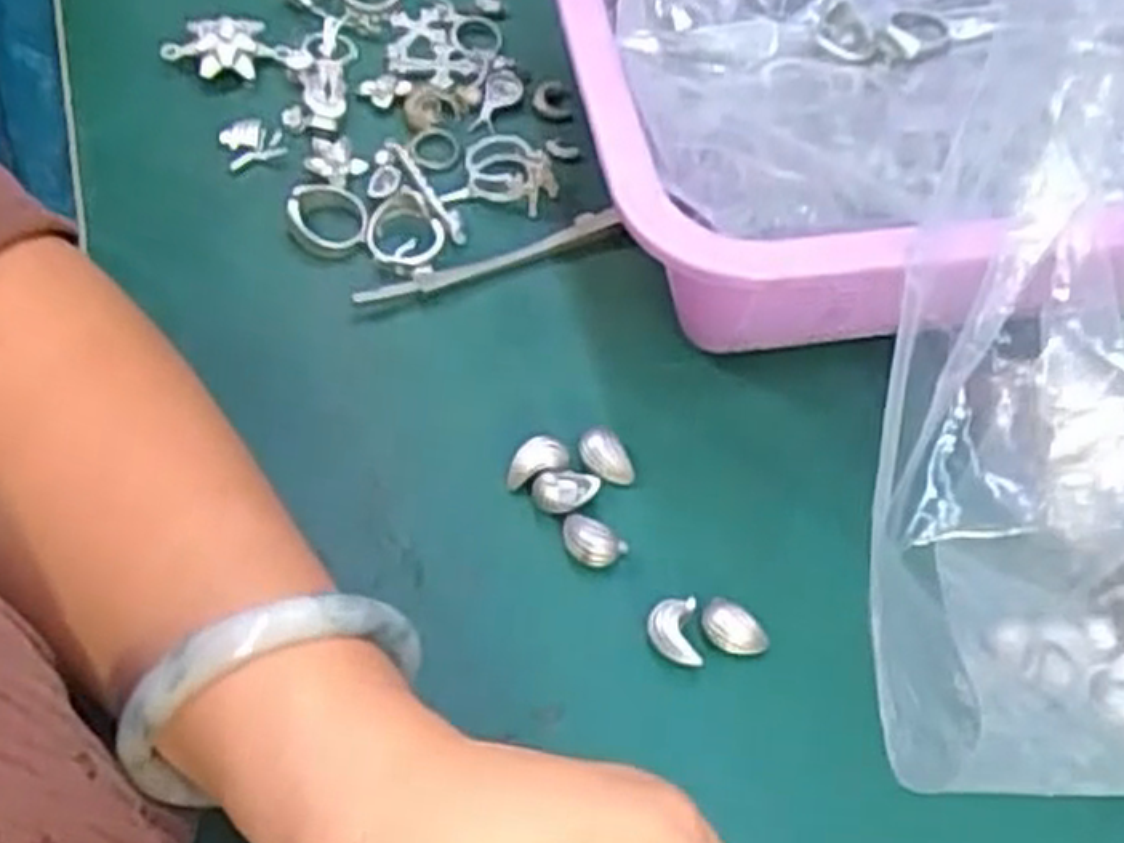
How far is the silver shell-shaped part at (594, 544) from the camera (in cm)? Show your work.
Opposite edges: (564, 518), (614, 564)
Actual size ≈ 2.0 cm
Size in the image = √((614 − 564)² + (564 − 518)²) = 68 px
Focal length ≈ 1190 px
Distance = focal length × actual size ÷ size in the image = 1190 × 2.0 ÷ 68 = 35.0 cm
